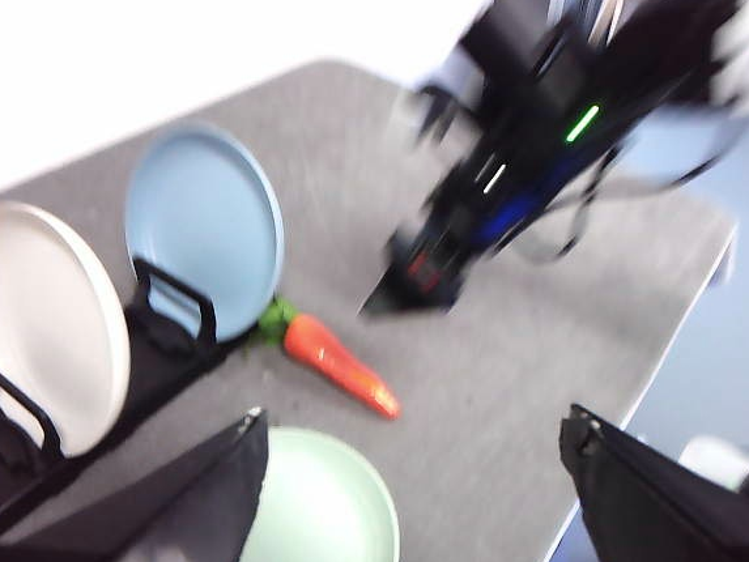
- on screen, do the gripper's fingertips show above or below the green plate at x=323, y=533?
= above
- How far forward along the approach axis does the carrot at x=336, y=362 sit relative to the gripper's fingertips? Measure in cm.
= 40.3
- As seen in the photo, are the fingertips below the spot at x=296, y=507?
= no
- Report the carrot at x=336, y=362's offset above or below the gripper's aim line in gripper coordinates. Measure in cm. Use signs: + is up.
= -18.0
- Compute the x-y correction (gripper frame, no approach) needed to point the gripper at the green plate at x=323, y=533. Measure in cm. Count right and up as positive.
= (-7.5, -26.4)
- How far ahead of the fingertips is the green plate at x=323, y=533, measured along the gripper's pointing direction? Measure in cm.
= 26.6
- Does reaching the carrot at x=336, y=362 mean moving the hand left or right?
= left
